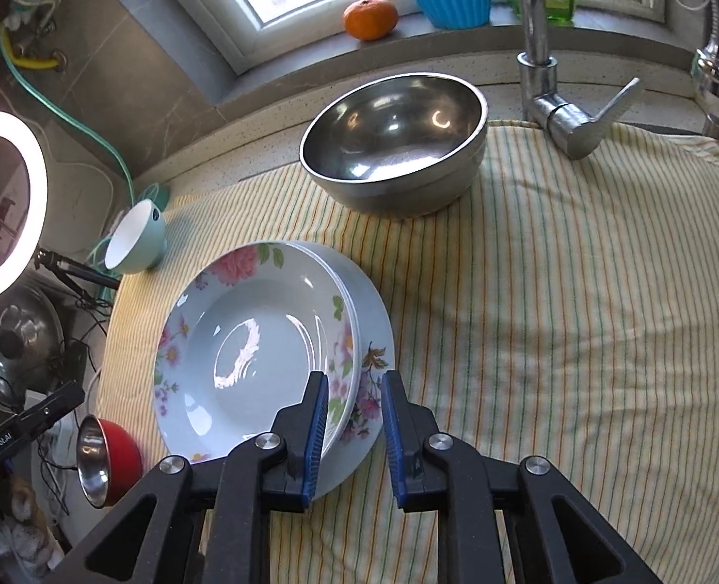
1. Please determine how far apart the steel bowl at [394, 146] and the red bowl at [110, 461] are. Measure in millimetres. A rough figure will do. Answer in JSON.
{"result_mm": 404}
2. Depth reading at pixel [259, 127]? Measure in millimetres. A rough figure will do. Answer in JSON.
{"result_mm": 449}
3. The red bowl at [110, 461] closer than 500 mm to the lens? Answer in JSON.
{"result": true}
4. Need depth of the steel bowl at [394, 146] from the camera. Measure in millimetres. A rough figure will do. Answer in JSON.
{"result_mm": 253}
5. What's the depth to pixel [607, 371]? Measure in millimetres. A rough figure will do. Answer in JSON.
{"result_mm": 154}
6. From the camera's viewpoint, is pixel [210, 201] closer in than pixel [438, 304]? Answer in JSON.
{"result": false}
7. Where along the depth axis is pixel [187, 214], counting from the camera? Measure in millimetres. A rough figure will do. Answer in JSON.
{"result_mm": 400}
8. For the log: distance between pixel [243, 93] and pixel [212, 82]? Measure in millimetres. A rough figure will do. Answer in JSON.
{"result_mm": 80}
